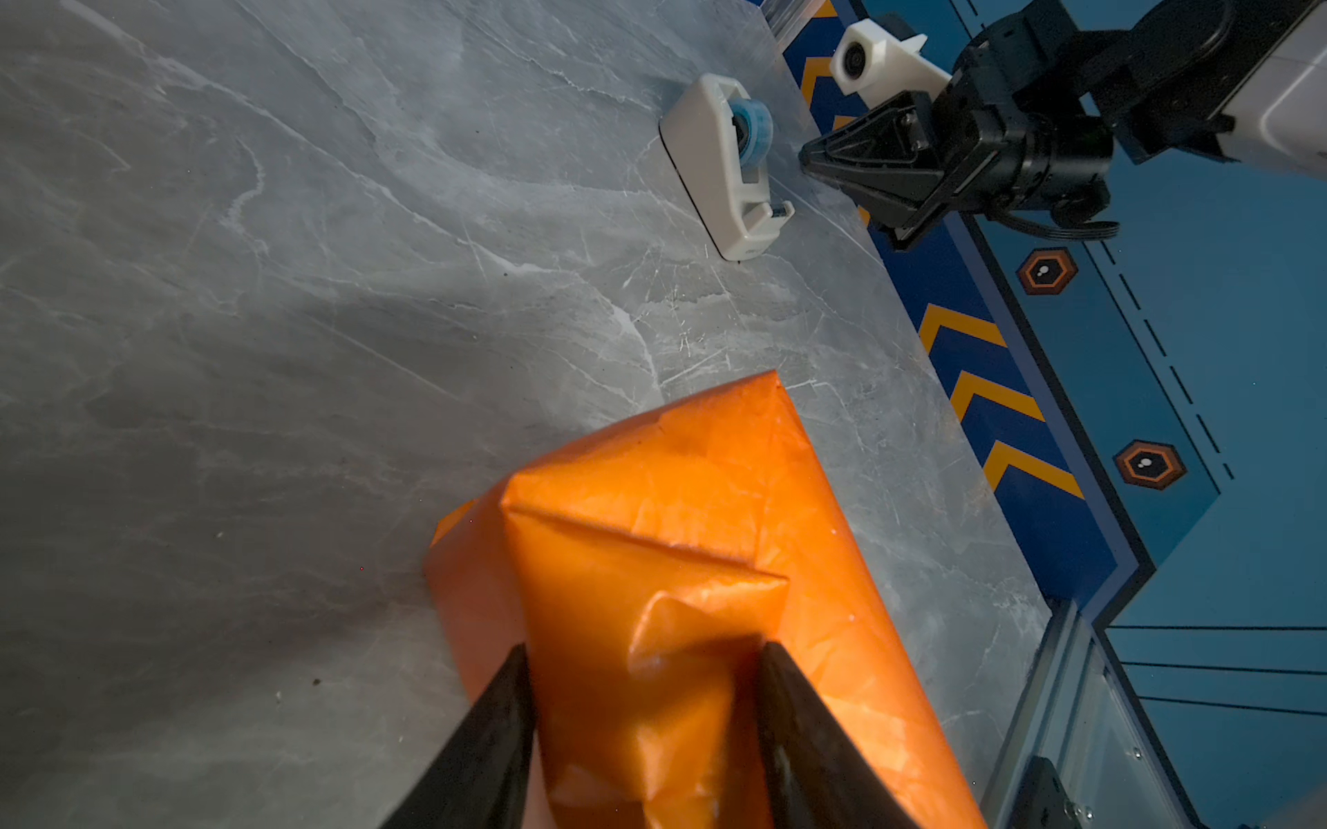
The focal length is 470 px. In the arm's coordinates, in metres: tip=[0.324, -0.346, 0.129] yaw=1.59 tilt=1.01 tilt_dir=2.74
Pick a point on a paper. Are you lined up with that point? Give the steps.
Paper: pixel (683, 538)
Going straight down, the gripper lands at: (643, 675)
Offset right in the picture ≈ -0.001 m
Offset up in the picture ≈ 0.023 m
Picture right, in the arm's axes = (cos(yaw), sin(yaw)) = (cos(1.59), sin(1.59)) = (-0.019, 1.000)
Picture up, in the arm's axes = (-sin(yaw), cos(yaw)) = (-1.000, -0.019)
Move = offset right × picture right + offset up × picture up = -0.001 × (-0.019, 1.000) + 0.023 × (-1.000, -0.019) = (-0.023, -0.001) m
Target = tip + move = (0.324, -0.346) + (-0.023, -0.001) = (0.301, -0.347) m
Length of the move = √((-0.023)² + (-0.001)²) = 0.023 m
Lined up (within 0.02 m)? 0.023 ≥ 0.02, so no
